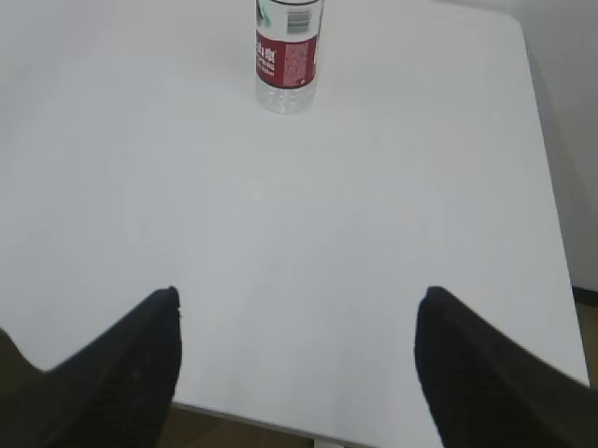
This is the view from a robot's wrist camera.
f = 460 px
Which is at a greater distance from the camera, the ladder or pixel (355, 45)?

not in the image

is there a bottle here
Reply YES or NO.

YES

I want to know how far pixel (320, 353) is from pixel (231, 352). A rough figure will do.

67 mm

